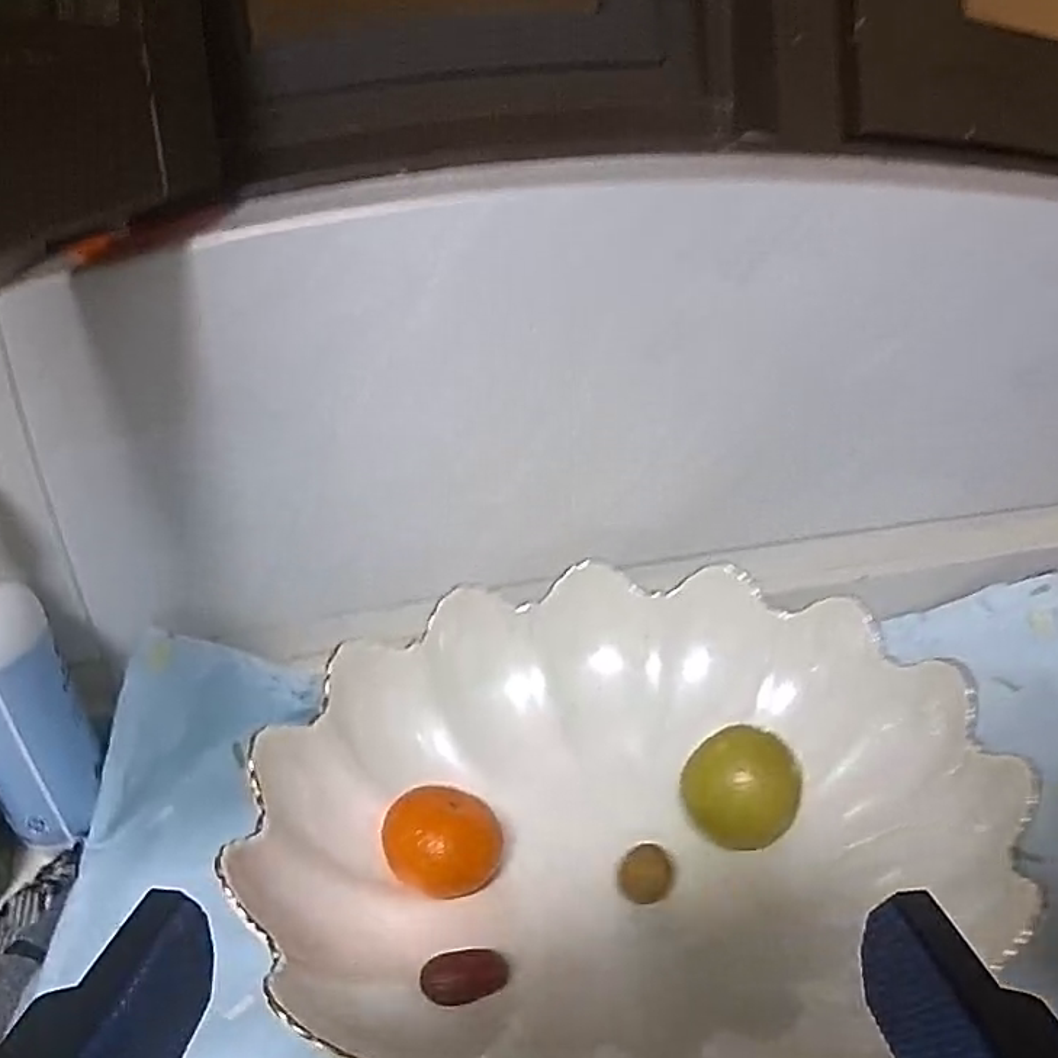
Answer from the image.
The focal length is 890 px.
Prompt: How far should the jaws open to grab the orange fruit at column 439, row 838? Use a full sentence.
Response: Width-wise, the orange fruit at column 439, row 838 comes in at 4.7 cm.

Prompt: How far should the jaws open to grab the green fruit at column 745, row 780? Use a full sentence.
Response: Width-wise, the green fruit at column 745, row 780 comes in at 4.5 cm.

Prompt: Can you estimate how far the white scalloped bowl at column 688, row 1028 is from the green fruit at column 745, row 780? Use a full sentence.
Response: Between the green fruit at column 745, row 780 and the white scalloped bowl at column 688, row 1028, the distance is 9.5 cm.

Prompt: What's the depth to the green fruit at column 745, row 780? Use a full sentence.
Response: The green fruit at column 745, row 780 lies at roughly 32.4 cm from the camera.

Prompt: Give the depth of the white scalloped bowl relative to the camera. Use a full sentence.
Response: Measured from the camera, the white scalloped bowl is 27.8 cm away.

